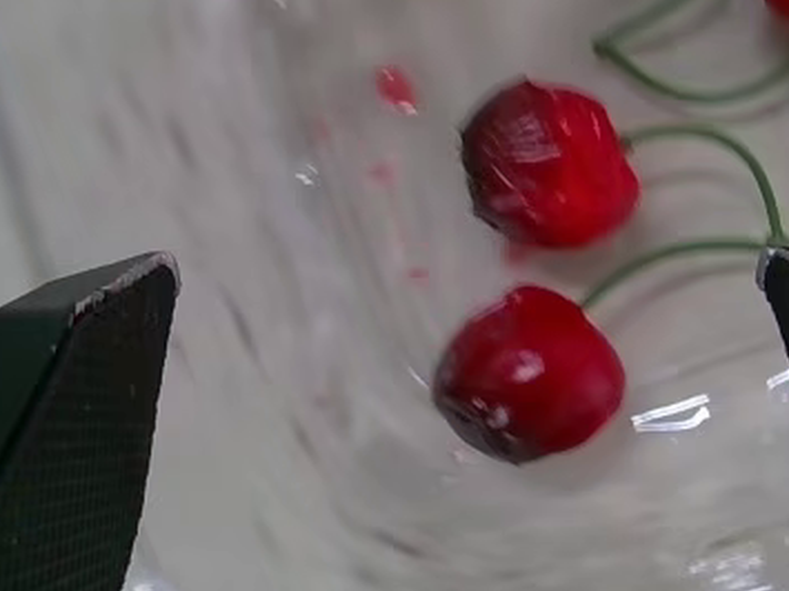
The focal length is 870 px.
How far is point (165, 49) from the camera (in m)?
0.186
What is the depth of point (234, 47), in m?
0.184
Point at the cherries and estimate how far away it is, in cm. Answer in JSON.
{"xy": [550, 161], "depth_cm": 15.3}
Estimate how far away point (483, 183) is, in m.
0.160
